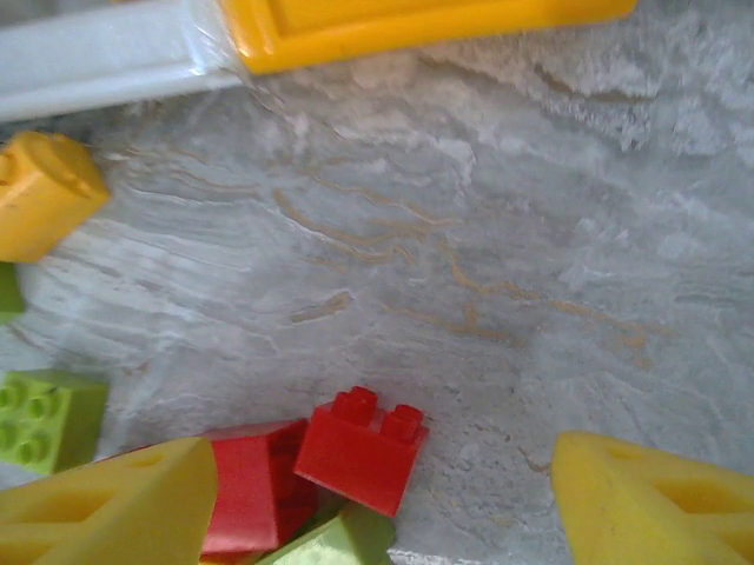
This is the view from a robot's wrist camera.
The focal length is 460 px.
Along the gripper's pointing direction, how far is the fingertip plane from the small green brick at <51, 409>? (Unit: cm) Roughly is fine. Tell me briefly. Around 6 cm to go.
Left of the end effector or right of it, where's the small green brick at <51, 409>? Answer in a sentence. I'd say left.
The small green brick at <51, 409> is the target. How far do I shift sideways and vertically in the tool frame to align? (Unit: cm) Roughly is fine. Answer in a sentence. Move 12 cm left and 4 cm down.
